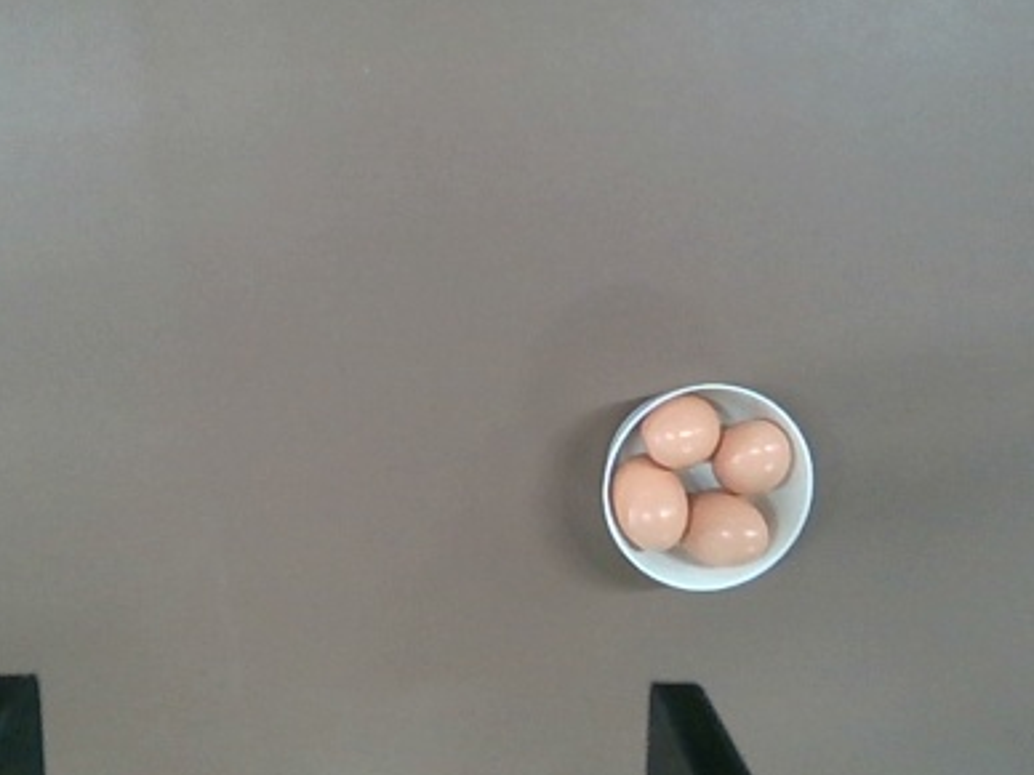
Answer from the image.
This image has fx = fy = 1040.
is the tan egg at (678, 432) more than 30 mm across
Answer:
Yes
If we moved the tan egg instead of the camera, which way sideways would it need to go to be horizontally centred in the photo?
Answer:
left
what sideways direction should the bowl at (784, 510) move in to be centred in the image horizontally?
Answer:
left
